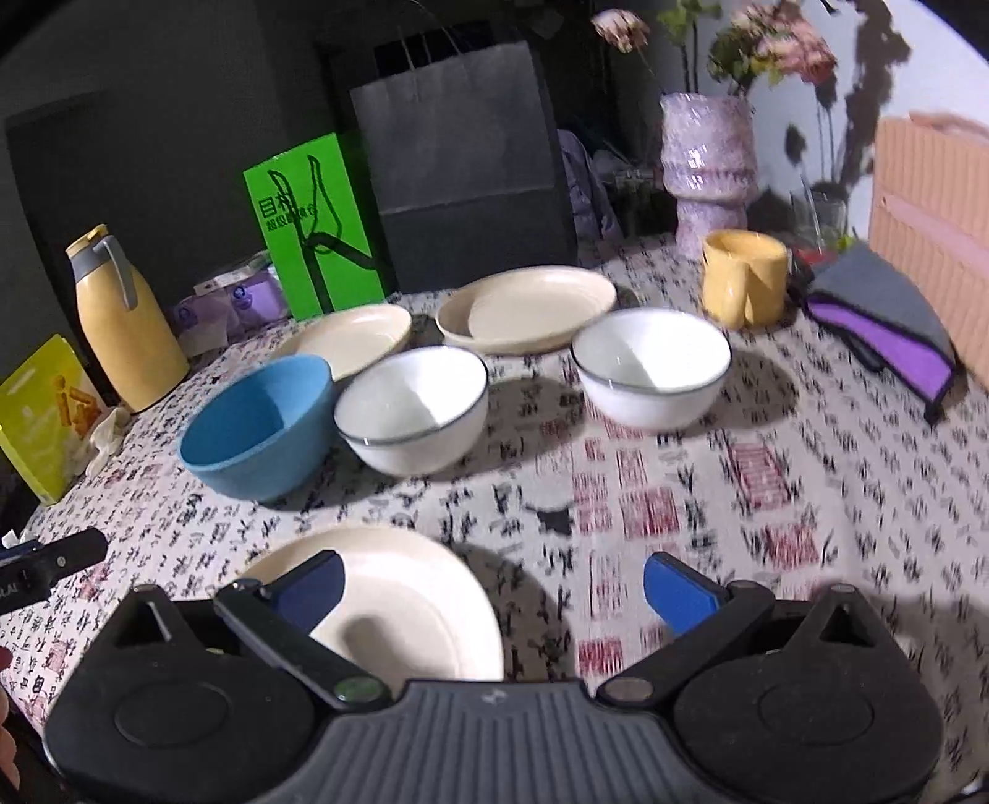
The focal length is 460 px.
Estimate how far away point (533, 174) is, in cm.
50.9
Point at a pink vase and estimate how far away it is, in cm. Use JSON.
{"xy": [709, 140], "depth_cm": 44.9}
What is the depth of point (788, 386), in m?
0.344
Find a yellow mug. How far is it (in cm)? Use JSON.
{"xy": [747, 266], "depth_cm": 37.8}
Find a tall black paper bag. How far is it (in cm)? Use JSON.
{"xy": [465, 163], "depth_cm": 52.0}
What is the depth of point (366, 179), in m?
0.599
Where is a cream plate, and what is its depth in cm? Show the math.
Position in the image: (526, 311)
Edges: (436, 319), (614, 302)
Size in the image = √((614 - 436)² + (319 - 302)²) = 179 px
Actual size ≈ 20.2 cm
Distance = focal length · actual size / size in the image = 460 · 20.2 / 179 = 51.9 cm
